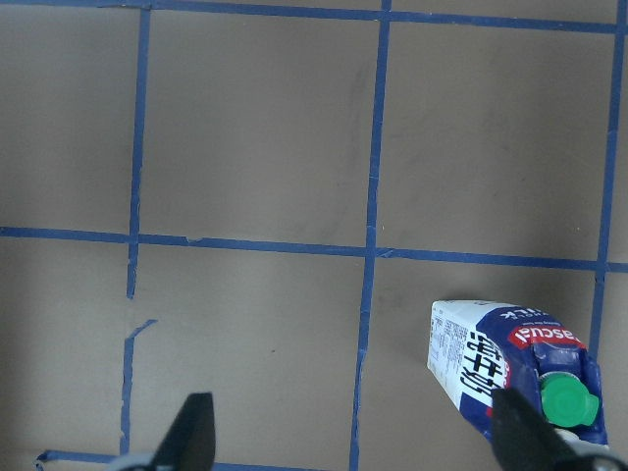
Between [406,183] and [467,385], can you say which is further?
[406,183]

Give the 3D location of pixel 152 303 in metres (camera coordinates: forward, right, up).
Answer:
(0.474, -0.175, -0.074)

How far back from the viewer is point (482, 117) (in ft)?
1.506

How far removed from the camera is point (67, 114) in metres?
0.465

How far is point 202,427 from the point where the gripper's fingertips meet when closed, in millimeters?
53

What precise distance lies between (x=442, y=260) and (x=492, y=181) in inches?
3.76

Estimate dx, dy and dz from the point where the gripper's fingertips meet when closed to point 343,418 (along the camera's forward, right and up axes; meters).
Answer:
(0.318, 0.014, -0.136)

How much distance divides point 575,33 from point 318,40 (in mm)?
258

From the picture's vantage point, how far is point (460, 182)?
0.463m

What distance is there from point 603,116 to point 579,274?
0.162 meters

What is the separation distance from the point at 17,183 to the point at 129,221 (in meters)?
0.123

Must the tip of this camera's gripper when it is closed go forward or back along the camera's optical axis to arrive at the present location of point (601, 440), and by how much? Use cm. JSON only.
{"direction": "forward", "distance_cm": 11.6}

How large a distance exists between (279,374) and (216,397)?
71 mm

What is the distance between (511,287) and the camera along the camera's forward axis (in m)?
0.468

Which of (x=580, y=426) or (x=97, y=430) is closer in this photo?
(x=580, y=426)

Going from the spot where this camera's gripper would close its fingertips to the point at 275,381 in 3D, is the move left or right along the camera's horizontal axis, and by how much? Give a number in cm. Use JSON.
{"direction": "left", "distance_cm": 5.8}

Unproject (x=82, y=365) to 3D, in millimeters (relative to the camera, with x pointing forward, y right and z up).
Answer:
(479, -251, -141)

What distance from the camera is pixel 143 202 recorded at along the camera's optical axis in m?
0.468

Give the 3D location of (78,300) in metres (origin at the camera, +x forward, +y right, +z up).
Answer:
(0.475, -0.253, -0.072)

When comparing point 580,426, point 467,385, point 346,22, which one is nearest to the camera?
point 580,426

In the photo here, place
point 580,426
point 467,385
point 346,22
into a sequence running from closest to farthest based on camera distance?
point 580,426, point 467,385, point 346,22

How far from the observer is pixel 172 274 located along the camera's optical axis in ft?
1.548

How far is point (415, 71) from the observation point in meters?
0.457

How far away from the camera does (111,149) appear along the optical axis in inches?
18.34

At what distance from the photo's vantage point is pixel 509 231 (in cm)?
46.5

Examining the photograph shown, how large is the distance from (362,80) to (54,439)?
1.636 ft

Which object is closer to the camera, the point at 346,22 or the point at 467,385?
the point at 467,385
